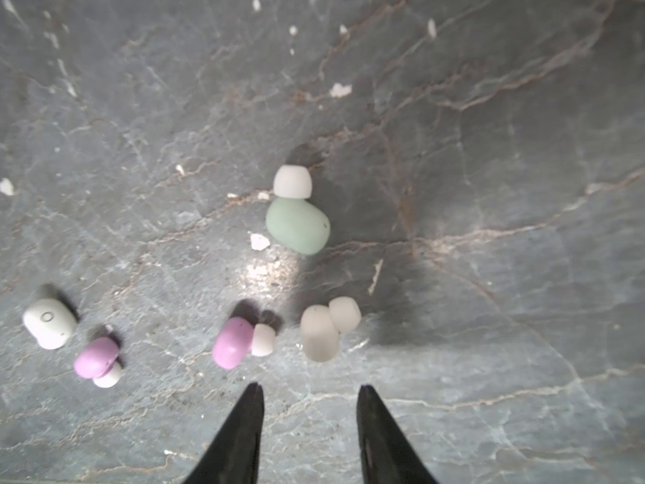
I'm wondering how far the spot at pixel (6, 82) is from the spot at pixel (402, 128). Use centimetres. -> 14.0 centimetres.
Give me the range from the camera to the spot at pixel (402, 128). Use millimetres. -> 82 millimetres.
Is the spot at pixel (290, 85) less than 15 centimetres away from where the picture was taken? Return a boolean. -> True
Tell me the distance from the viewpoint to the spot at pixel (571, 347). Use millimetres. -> 101 millimetres.
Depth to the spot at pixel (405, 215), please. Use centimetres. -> 9.1 centimetres.
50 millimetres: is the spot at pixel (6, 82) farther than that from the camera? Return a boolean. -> True
